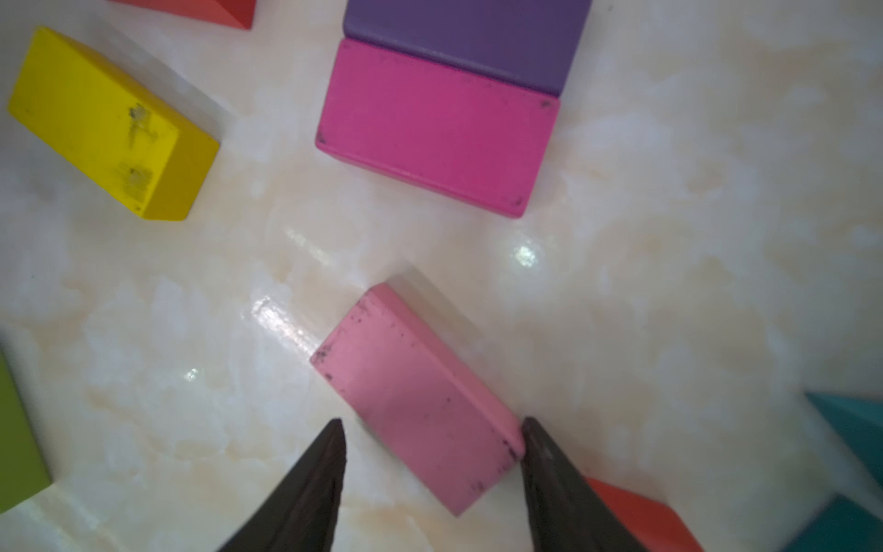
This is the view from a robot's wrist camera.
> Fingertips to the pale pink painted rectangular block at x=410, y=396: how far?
2.2 cm
